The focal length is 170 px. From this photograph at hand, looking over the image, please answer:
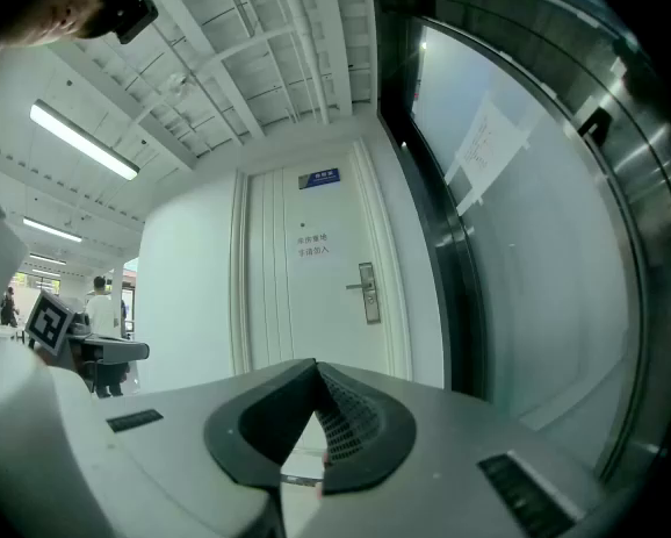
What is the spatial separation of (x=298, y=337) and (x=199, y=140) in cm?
213.0

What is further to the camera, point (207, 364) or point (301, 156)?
point (301, 156)

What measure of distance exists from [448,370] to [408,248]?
2.253ft

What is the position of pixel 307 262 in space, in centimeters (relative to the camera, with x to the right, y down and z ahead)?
(-17.0, -4.2, 103.5)

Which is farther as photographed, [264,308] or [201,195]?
[201,195]

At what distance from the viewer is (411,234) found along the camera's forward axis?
97.4cm

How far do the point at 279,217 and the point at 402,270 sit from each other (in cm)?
84.6

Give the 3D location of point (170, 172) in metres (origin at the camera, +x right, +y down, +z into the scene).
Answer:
(-1.942, -1.184, 1.423)

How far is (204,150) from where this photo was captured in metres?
1.40

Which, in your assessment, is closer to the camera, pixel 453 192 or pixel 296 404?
pixel 296 404

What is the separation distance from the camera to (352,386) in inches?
2.87

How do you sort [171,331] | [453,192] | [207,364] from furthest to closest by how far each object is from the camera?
[171,331] > [207,364] > [453,192]

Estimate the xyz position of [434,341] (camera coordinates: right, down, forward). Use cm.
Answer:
(53.0, 37.5, 82.7)

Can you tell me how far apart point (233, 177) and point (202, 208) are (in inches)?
14.81

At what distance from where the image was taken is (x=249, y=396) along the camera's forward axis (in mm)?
58

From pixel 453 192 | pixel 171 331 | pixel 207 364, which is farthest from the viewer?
pixel 171 331

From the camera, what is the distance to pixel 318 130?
125.9 centimetres

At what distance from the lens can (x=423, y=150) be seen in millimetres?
946

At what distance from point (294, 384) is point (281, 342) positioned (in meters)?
0.98

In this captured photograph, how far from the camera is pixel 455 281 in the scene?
81.6 centimetres

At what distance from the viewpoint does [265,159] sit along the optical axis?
1.24 metres

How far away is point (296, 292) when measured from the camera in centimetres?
99.8

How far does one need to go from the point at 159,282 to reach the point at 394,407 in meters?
1.87
